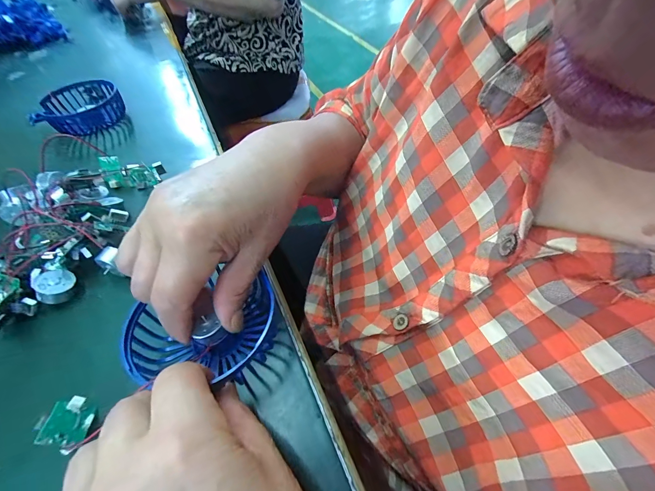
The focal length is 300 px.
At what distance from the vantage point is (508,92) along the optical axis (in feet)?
0.465

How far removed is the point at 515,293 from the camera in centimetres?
16.7

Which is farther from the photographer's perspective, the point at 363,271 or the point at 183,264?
the point at 363,271

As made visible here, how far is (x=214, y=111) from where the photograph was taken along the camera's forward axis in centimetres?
77.9

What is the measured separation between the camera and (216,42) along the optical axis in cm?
73.9

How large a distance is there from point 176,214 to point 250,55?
74.9 centimetres

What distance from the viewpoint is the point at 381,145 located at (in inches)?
10.03

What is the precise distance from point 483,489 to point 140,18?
3.041ft

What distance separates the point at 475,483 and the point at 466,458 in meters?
0.015

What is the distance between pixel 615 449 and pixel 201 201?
22.4 centimetres

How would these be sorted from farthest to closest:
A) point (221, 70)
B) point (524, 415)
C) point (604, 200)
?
point (221, 70), point (524, 415), point (604, 200)

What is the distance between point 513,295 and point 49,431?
0.857ft

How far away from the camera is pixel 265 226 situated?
175 mm

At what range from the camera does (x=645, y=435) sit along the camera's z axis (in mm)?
123

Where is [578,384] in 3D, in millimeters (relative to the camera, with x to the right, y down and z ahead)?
(121, 67, 145)

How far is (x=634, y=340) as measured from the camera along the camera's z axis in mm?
125

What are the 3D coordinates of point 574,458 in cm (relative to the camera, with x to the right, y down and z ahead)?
(11.7, 10.1, 14.2)

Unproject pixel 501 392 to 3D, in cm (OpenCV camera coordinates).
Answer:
(10.2, 8.6, 17.6)

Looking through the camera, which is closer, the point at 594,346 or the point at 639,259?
the point at 639,259

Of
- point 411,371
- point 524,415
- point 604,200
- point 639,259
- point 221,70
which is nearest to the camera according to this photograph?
point 639,259

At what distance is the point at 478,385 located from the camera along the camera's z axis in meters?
0.188

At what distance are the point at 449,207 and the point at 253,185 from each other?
127mm

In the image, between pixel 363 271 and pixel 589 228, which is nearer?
pixel 589 228
